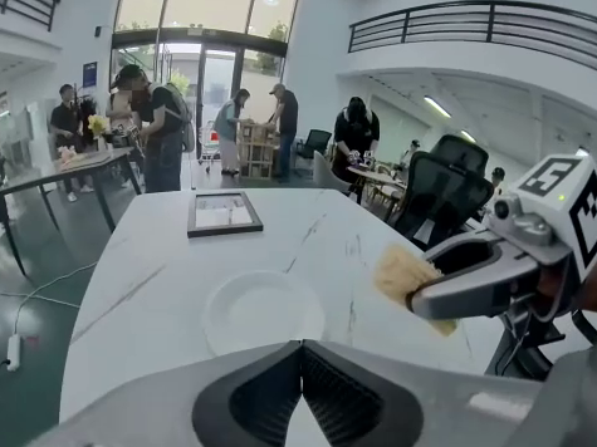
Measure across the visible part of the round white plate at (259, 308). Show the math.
Physical size ≈ 15.8 cm
Opposite edges: (202, 319), (317, 300)
Apparent size = sqrt((317 - 202)^2 + (319 - 300)^2) = 117 px
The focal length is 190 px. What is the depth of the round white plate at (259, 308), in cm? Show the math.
Depth = focal length * physical size / apparent size = 190 * 15.8 / 117 = 25.7 cm
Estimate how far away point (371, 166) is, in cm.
188.3
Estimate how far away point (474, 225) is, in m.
1.972
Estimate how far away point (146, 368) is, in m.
0.147
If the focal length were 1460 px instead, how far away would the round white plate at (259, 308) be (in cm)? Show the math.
Depth = focal length * physical size / apparent size = 1460 * 15.8 / 117 = 197.2 cm
